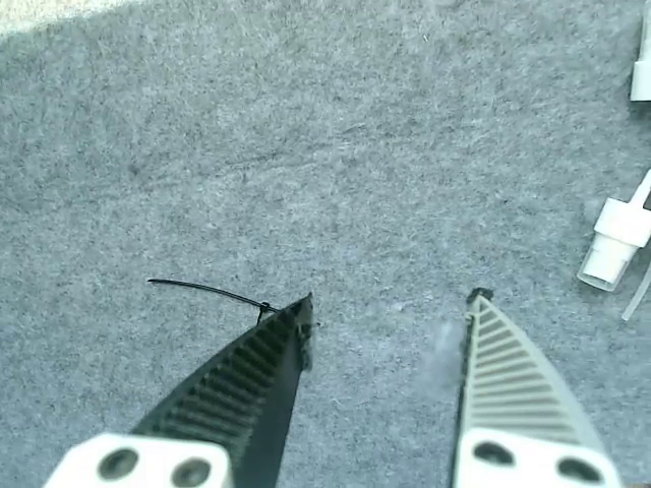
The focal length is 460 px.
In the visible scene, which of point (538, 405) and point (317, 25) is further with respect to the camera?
point (317, 25)

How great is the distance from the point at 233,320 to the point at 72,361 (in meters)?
0.12

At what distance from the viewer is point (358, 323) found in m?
0.26

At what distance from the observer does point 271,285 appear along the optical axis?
26.8 centimetres

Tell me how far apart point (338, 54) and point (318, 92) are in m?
0.02

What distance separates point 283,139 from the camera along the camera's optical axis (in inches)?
9.71

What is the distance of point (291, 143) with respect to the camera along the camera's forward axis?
246 mm

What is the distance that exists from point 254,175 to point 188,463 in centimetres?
19.6

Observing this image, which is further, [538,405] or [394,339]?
[394,339]

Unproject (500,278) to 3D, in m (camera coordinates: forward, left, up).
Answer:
(0.240, -0.092, -0.018)

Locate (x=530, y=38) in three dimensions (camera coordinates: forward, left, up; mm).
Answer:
(213, -95, 95)

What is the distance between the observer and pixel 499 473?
7.0 centimetres

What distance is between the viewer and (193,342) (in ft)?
0.94

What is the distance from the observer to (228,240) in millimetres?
267

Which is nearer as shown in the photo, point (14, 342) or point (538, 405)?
point (538, 405)

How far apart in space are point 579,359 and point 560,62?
5.86 inches

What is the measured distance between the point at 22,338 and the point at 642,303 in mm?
376

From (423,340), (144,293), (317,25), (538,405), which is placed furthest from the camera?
(144,293)

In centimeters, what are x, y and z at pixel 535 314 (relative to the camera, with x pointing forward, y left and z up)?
(24.0, -11.0, -3.7)

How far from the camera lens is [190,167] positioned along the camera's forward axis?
26.1cm

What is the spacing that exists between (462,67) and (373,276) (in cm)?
11.4

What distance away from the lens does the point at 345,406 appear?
27.6cm

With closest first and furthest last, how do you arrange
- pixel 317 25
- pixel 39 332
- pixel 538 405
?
pixel 538 405 < pixel 317 25 < pixel 39 332
